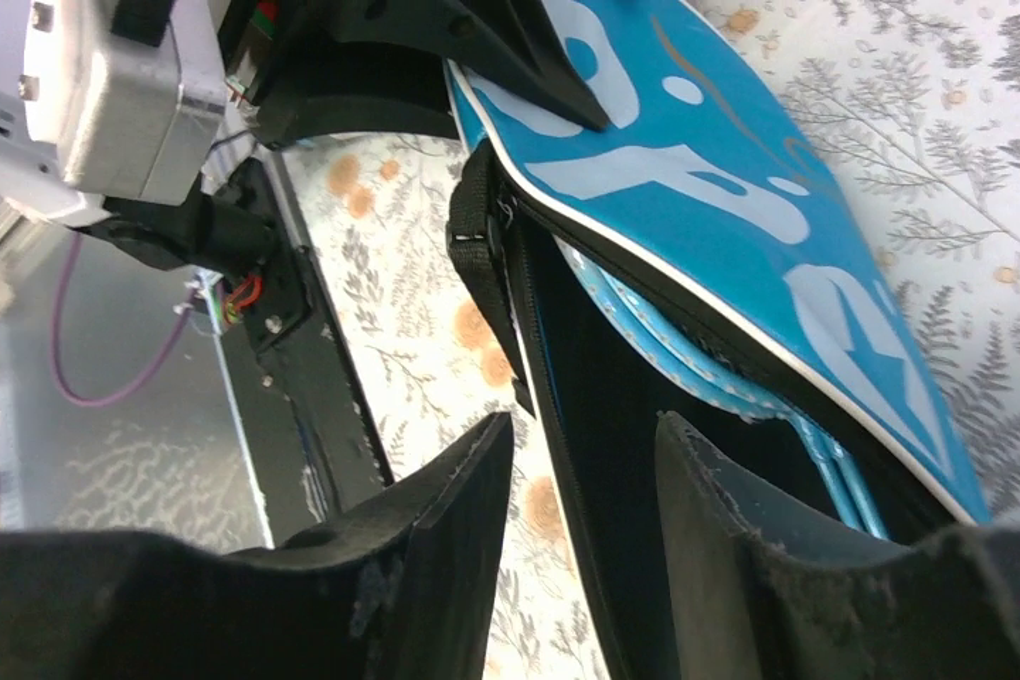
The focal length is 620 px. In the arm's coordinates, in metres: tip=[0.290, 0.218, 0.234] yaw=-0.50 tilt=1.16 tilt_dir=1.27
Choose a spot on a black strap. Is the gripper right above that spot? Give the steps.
Black strap: at (472, 233)
Where the gripper would land: (752, 464)
Offset right in the image ≈ -0.048 m
Offset up in the image ≈ 0.066 m
Image right, in the arm's axes = (cos(yaw), sin(yaw)) = (cos(-0.50), sin(-0.50)) = (0.878, -0.479)
Image up, in the arm's axes = (-sin(yaw), cos(yaw)) = (0.479, 0.878)
Move = offset right × image right + offset up × image up = -0.048 × (0.878, -0.479) + 0.066 × (0.479, 0.878) = (-0.011, 0.081) m
New position = tip + move = (0.290, 0.218) + (-0.011, 0.081) = (0.279, 0.299) m
Length of the move = √((-0.011)² + 0.081²) = 0.082 m
Lined up (within 0.02 m)? 0.082 ≥ 0.02, so no
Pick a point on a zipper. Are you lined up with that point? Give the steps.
Zipper: at (527, 315)
Where the gripper would land: (752, 464)
Offset right in the image ≈ -0.039 m
Offset up in the image ≈ 0.042 m
Image right, in the arm's axes = (cos(yaw), sin(yaw)) = (cos(-0.50), sin(-0.50)) = (0.878, -0.479)
Image up, in the arm's axes = (-sin(yaw), cos(yaw)) = (0.479, 0.878)
Move = offset right × image right + offset up × image up = -0.039 × (0.878, -0.479) + 0.042 × (0.479, 0.878) = (-0.014, 0.056) m
New position = tip + move = (0.290, 0.218) + (-0.014, 0.056) = (0.276, 0.274) m
Length of the move = √((-0.014)² + 0.056²) = 0.058 m
Lined up (within 0.02 m)? 0.058 ≥ 0.02, so no
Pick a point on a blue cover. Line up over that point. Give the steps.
Blue cover: at (697, 183)
Where the gripper would land: (752, 464)
Offset right in the image ≈ 0.013 m (measured parallel to the ground, though from here the point appears left of the landing spot)
Offset up in the image ≈ 0.097 m
Image right, in the arm's axes = (cos(yaw), sin(yaw)) = (cos(-0.50), sin(-0.50)) = (0.878, -0.479)
Image up, in the arm's axes = (-sin(yaw), cos(yaw)) = (0.479, 0.878)
Move = offset right × image right + offset up × image up = 0.013 × (0.878, -0.479) + 0.097 × (0.479, 0.878) = (0.058, 0.079) m
New position = tip + move = (0.290, 0.218) + (0.058, 0.079) = (0.348, 0.297) m
Length of the move = √(0.058² + 0.079²) = 0.098 m
Lined up before the move (within 0.02 m)? 0.098 ≥ 0.02, so no
